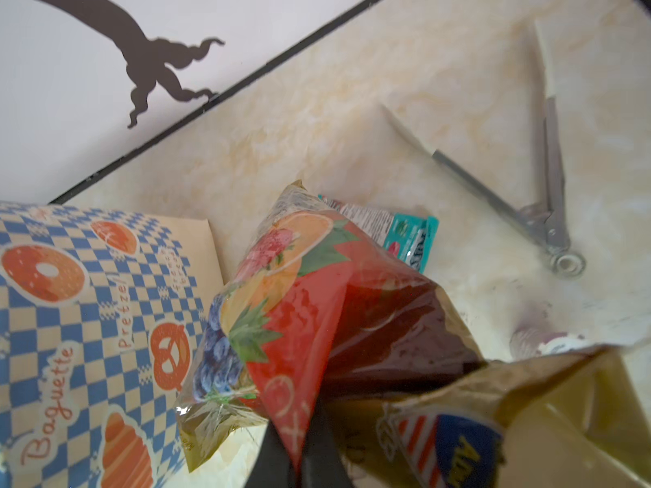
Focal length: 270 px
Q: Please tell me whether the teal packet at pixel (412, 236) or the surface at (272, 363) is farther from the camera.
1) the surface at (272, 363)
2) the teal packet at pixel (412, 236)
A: 2) the teal packet at pixel (412, 236)
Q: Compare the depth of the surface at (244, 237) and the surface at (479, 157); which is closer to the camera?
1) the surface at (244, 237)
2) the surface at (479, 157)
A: 2) the surface at (479, 157)
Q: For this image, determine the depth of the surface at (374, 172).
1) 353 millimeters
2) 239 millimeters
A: 1) 353 millimeters
